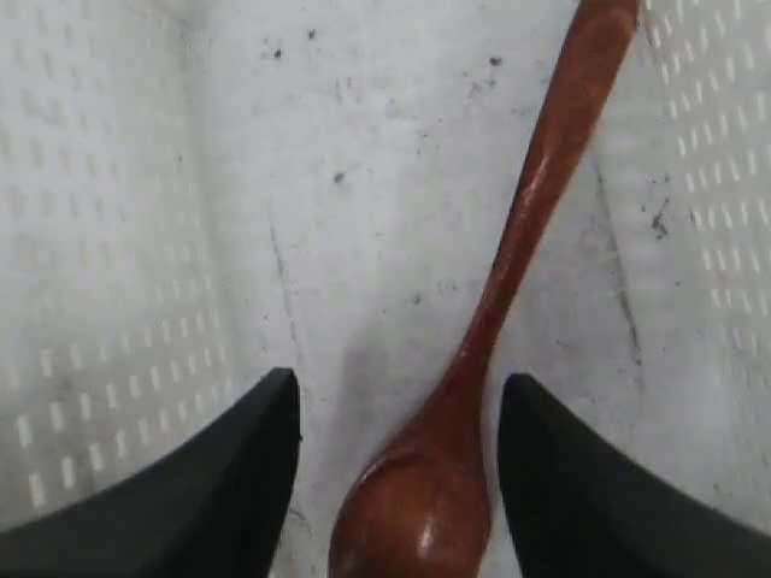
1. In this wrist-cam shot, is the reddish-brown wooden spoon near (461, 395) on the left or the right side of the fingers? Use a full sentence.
Horizontally, the reddish-brown wooden spoon near (461, 395) is offset from the gripper to the right.
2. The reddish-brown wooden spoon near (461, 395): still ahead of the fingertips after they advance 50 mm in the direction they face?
No.
